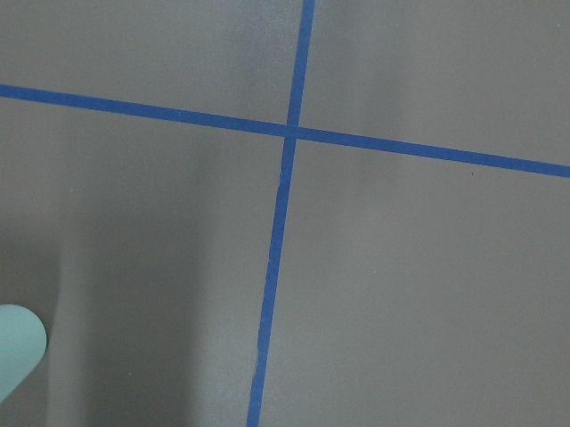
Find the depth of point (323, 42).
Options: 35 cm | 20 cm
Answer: 35 cm
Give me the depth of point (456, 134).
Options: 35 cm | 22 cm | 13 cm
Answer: 35 cm
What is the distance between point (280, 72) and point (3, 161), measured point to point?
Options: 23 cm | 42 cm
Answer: 23 cm
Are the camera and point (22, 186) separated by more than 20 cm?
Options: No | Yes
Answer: Yes
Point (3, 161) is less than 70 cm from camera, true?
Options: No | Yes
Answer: Yes
